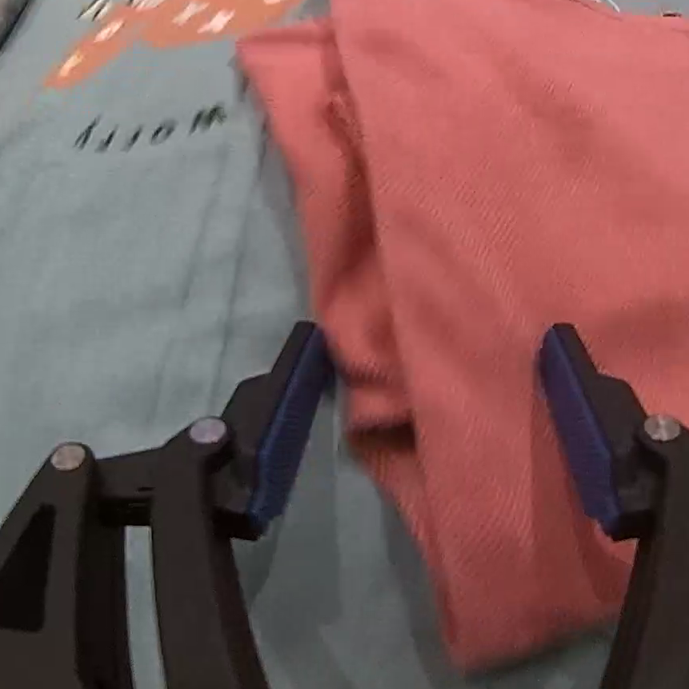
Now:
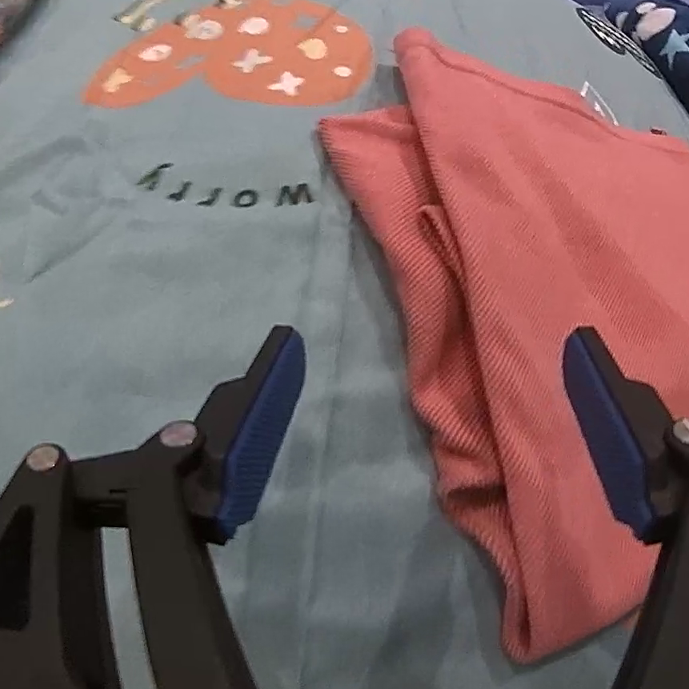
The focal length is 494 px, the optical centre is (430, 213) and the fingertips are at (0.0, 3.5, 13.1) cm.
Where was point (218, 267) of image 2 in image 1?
[130, 204]
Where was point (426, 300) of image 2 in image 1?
[329, 197]
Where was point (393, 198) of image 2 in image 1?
[299, 96]
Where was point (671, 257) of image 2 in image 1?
[688, 135]
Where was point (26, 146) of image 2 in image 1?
out of view
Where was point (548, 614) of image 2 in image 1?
[481, 604]
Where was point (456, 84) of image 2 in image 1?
out of view
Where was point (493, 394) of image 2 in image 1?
[398, 300]
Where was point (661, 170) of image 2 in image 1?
[676, 50]
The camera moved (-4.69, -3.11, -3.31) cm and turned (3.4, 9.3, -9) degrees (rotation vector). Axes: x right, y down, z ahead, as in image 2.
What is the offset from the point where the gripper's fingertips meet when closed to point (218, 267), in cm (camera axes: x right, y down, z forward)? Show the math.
Match in image 1: (130, 204)
Lens distortion: too large to triangulate
Depth by eye: about 15.7 cm
Right of the camera: about -7.3 cm
Down from the camera: about 1.9 cm
From the fingertips = (right, down, depth) - fingertips = (-7.3, 1.9, 15.7) - (0.0, 3.5, 13.1) = (-7.3, -1.6, 2.6) cm
Between the fingers? no
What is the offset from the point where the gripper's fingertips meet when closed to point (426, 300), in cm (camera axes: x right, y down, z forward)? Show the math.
Match in image 1: (329, 197)
Lens distortion: small
Without the rotation = (329, 197) rotated by (-3.4, -9.3, 9) degrees = (244, 203)
Shift in x = 244 - 426 = -182 px
Pixels from centre = 244 - 430 = -186 px
Depth = (focal length * move right - pixels from centre * move ahead) / shift = (494 * (-4.69) - (-186) * (-3.31)) / (-182) = (-2316.86 - 615.66) / (-182) = -2932.52 / (-182) = 16.1 cm
Right of the camera = (x - centre x) * depth / focal length = (426 - 430) * 16.1 / 494 = -0.1 cm
Down from the camera = (y - centre y) * depth / focal length = (300 - 213) * 16.1 / 494 = 2.8 cm
From the fingertips = (right, down, depth) - fingertips = (-0.1, 2.8, 16.1) - (0.0, 3.5, 13.1) = (-0.1, -0.7, 3.0) cm
Between the fingers? no
